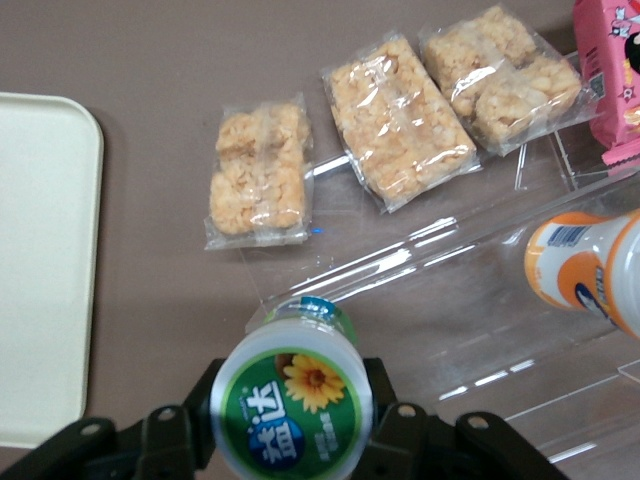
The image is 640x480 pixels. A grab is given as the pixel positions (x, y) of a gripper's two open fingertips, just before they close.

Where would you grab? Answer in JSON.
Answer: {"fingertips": [[202, 165], [329, 165]]}

